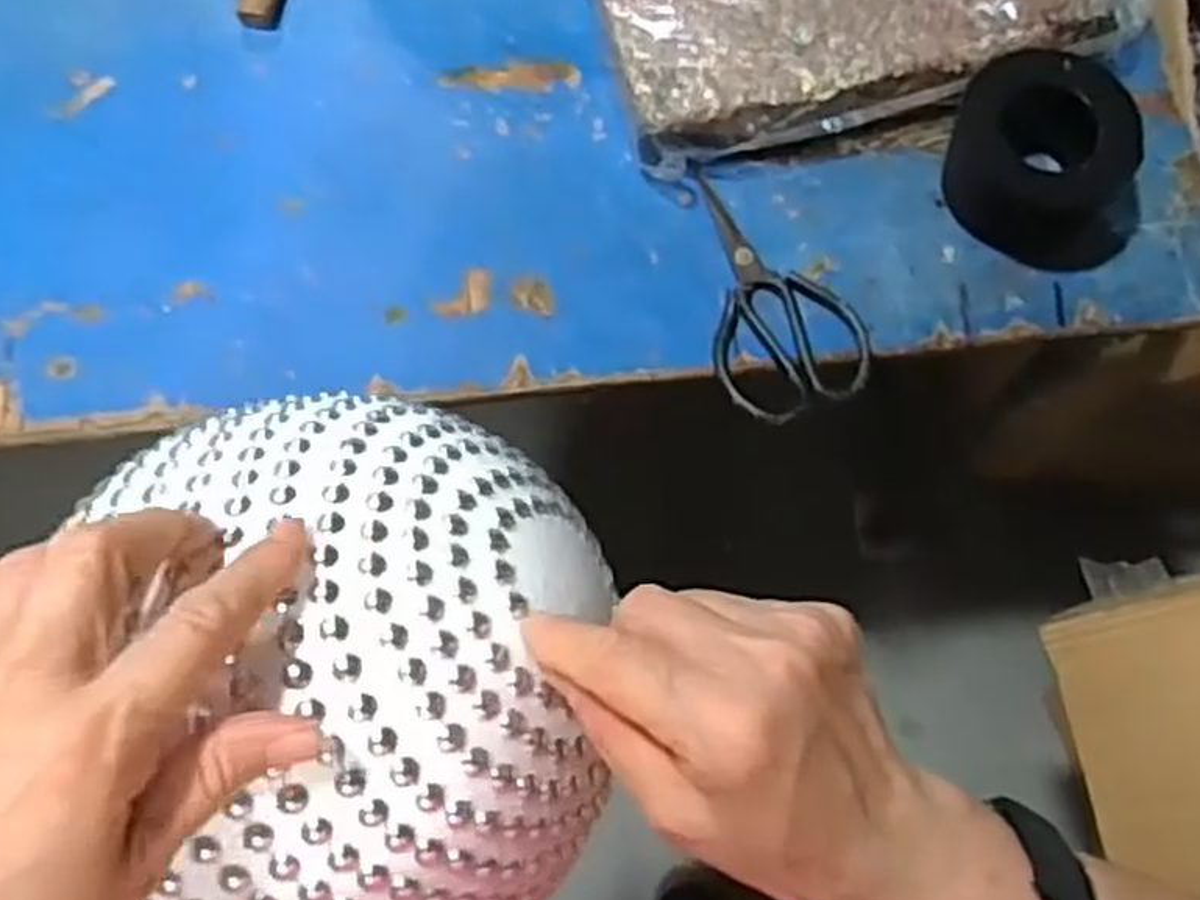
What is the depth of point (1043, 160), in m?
0.674
